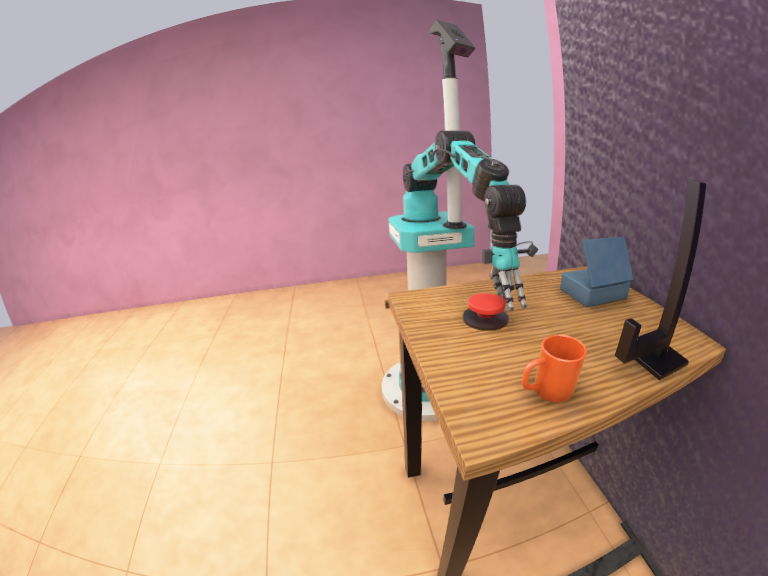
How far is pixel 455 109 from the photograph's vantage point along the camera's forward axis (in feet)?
3.31

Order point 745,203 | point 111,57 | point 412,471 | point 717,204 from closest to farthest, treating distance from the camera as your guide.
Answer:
1. point 745,203
2. point 717,204
3. point 412,471
4. point 111,57

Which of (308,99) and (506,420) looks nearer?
(506,420)

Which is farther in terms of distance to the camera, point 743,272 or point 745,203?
point 743,272

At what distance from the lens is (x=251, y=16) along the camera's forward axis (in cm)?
208.4

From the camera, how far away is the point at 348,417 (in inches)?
61.35

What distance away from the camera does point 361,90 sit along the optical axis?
2.55 meters

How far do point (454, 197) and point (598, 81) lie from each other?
0.67 metres

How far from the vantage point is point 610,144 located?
837 millimetres

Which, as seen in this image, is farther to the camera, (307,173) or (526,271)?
(526,271)

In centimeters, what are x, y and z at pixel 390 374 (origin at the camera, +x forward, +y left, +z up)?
(177.2, -3.5, -46.8)

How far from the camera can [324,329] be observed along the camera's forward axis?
236.3cm

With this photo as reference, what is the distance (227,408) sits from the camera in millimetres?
1615

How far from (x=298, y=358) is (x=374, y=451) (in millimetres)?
896

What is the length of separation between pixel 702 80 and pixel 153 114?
139.96 inches

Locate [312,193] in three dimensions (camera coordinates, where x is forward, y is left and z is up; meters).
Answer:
(2.841, 0.633, 0.836)

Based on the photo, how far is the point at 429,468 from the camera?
1246 mm

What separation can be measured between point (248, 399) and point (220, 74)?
262.1 cm

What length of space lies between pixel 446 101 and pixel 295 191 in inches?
81.41

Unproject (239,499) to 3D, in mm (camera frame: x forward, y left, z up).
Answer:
(1099, 594, -869)

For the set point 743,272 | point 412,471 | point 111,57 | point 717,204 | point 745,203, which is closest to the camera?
point 745,203

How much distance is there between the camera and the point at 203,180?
259.9 cm

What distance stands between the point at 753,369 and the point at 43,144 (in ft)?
16.53
